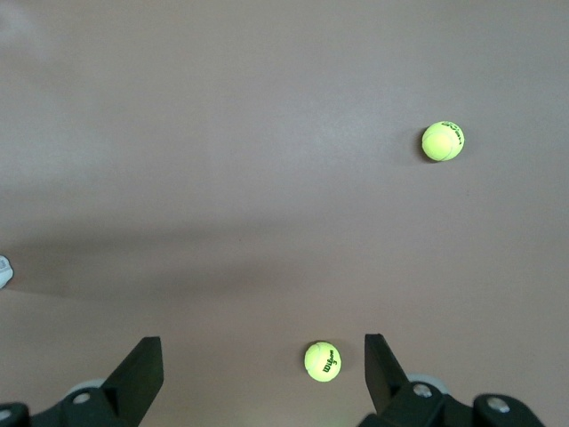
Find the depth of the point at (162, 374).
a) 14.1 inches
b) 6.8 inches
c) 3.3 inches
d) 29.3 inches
b)

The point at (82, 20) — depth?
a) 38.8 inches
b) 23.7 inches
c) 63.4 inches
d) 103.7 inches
b)

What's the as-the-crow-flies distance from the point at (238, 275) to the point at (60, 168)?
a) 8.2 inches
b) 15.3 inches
b)

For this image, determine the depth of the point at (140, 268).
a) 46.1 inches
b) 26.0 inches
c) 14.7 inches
b)

